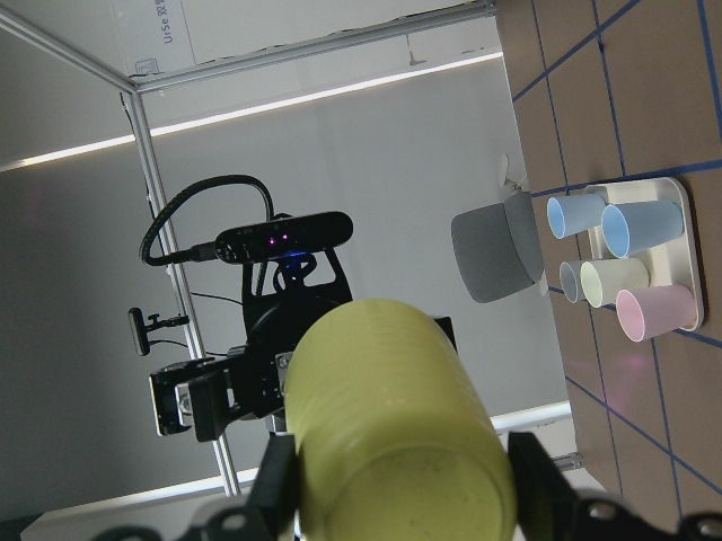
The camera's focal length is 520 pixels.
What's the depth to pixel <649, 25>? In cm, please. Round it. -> 70 cm.
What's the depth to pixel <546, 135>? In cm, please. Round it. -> 113 cm.
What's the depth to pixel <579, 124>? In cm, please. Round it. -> 97 cm.
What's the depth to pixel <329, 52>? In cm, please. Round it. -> 131 cm.
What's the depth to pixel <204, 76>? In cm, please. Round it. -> 130 cm.
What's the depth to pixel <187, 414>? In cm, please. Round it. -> 22 cm.
